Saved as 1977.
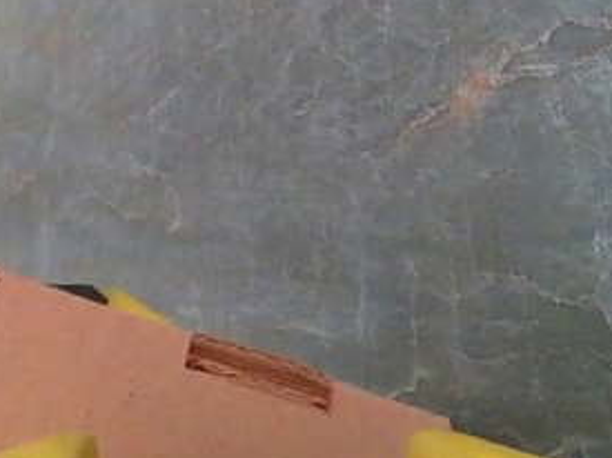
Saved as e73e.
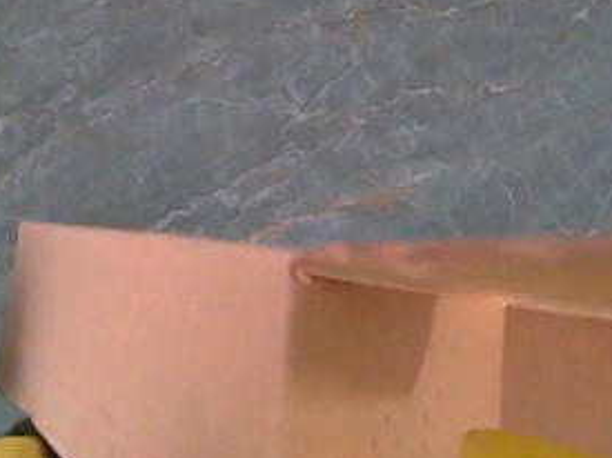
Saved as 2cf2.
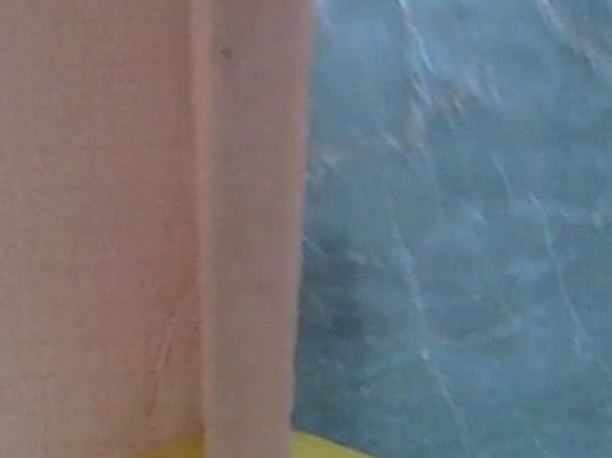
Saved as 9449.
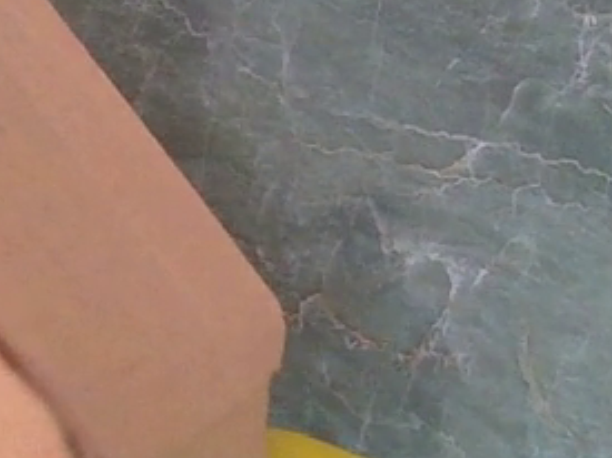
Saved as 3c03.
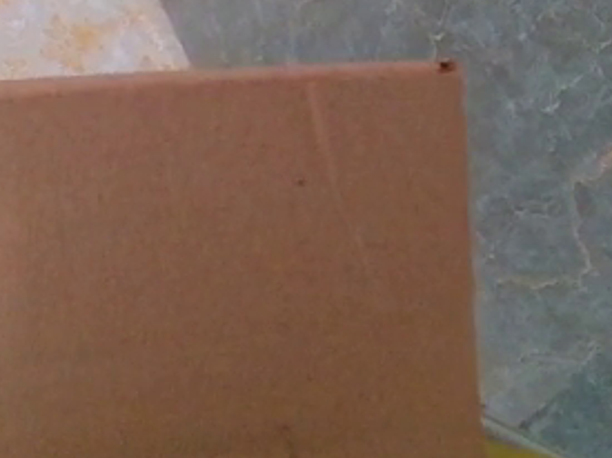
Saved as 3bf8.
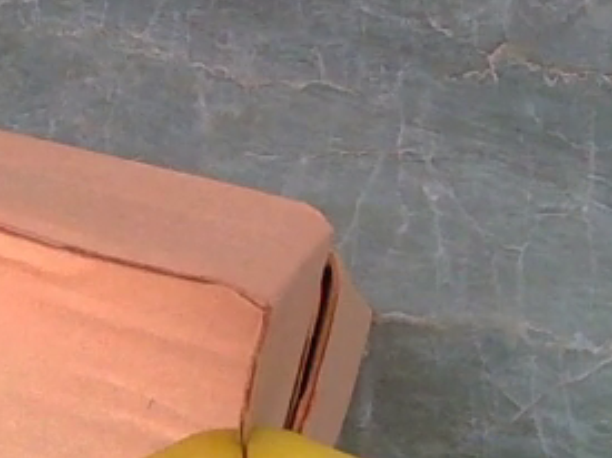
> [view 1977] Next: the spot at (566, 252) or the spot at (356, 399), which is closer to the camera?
The spot at (356, 399)
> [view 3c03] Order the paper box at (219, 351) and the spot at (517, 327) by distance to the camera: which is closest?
The paper box at (219, 351)
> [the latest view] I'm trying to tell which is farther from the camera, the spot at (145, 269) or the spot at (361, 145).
The spot at (361, 145)
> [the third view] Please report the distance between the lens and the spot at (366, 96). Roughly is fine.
13 centimetres
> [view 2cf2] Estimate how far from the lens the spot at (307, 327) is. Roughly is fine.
13 centimetres
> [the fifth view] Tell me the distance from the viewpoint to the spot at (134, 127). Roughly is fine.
6 centimetres
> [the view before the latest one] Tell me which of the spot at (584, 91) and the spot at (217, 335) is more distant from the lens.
The spot at (584, 91)
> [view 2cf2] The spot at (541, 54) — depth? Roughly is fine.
13 centimetres
